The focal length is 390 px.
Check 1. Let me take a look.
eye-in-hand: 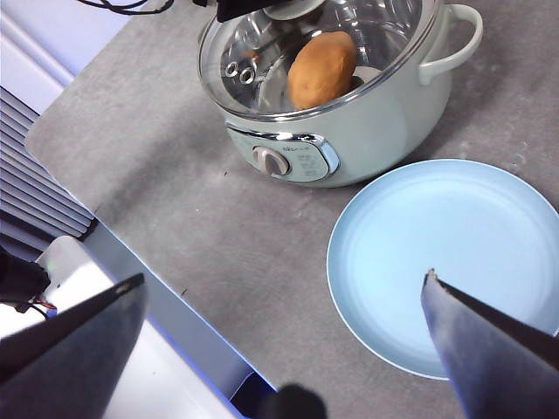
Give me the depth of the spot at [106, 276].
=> roughly 0.512 meters
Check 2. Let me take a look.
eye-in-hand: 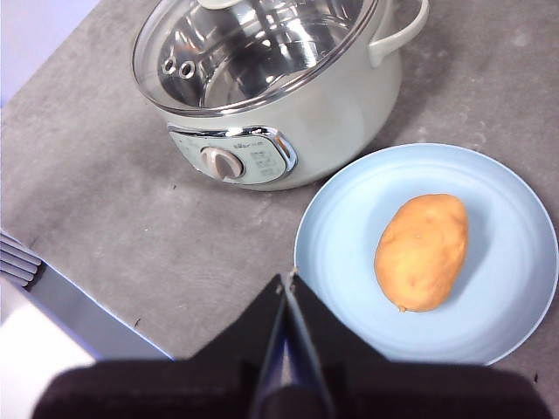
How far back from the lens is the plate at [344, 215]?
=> roughly 0.377 meters
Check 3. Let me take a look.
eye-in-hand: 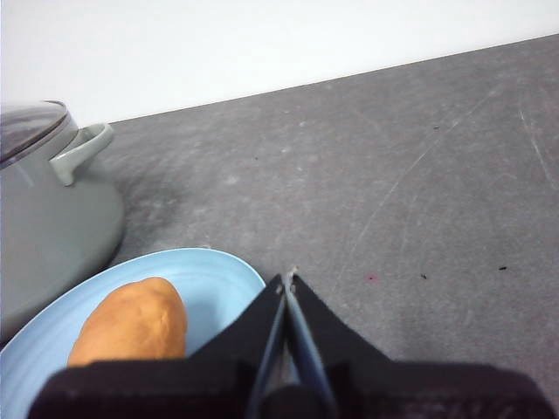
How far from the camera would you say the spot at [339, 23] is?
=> roughly 0.674 meters
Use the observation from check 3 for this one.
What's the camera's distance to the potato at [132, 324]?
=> roughly 0.229 meters
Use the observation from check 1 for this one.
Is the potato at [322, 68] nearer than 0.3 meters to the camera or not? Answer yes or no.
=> no
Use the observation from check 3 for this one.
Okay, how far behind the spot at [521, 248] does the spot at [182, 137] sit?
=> roughly 0.366 meters
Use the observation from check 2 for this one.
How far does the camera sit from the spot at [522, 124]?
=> roughly 0.367 meters
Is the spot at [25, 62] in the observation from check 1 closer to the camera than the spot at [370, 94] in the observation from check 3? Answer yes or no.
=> no
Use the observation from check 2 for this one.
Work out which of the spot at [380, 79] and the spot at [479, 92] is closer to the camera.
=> the spot at [380, 79]
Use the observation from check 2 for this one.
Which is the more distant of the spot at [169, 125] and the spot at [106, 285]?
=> the spot at [106, 285]
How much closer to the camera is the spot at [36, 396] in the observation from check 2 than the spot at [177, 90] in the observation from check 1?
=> 0.242 meters
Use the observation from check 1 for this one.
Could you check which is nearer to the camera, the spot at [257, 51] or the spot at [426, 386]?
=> the spot at [426, 386]
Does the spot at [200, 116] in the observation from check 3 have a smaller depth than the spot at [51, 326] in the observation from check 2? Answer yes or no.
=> no
